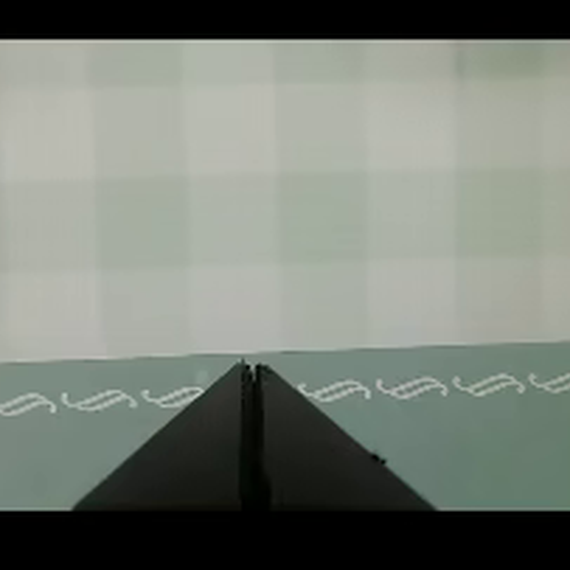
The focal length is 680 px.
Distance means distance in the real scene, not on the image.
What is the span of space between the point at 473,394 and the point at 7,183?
0.229 metres

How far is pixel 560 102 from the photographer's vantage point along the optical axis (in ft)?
1.006

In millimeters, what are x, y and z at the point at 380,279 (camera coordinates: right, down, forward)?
(43, -3, 306)

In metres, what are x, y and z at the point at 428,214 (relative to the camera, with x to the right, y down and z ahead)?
(0.064, -0.032, 0.306)

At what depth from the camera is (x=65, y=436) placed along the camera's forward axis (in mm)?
300

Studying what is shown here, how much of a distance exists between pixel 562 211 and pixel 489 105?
0.059 metres

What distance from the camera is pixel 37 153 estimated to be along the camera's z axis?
0.292 meters

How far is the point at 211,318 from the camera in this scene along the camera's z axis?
30.2cm

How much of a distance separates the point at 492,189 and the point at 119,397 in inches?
7.57

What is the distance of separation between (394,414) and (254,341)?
73mm

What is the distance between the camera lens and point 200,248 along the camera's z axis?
11.79 inches

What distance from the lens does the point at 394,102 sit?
0.989 feet

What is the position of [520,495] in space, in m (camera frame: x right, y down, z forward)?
(0.110, 0.098, 0.317)

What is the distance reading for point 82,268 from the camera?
0.296m

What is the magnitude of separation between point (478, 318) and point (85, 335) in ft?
0.583

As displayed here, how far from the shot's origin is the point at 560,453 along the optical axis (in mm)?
317

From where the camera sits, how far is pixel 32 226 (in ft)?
0.964

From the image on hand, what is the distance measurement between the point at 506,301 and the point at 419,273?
0.042 meters
